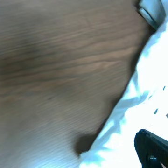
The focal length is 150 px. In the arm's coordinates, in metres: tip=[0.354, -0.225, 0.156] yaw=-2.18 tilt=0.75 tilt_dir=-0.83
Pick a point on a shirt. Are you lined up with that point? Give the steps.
Shirt: pixel (166, 79)
Going straight down, the gripper lands at: (43, 130)
Error right in the picture ≈ 0.232 m
Error up in the picture ≈ 0.097 m
Picture right, in the arm's axes = (cos(yaw), sin(yaw)) = (cos(-2.18), sin(-2.18)) = (-0.572, -0.820)
Picture up, in the arm's axes = (-sin(yaw), cos(yaw)) = (0.820, -0.572)
Move = error right × picture right + error up × picture up = 0.232 × (-0.572, -0.820) + 0.097 × (0.820, -0.572) = (-0.053, -0.246) m
Target = tip + move = (0.354, -0.225) + (-0.053, -0.246) = (0.301, -0.471) m
Length of the move = √((-0.053)² + (-0.246)²) = 0.252 m
Lined up (within 0.02 m)? 0.252 ≥ 0.02, so no
